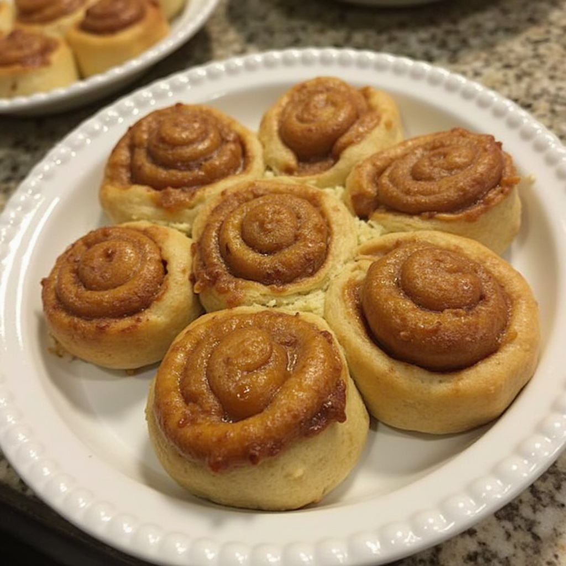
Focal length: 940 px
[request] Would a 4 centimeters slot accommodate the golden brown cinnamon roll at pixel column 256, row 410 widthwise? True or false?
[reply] False
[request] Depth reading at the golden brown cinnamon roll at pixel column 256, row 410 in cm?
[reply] 33.9
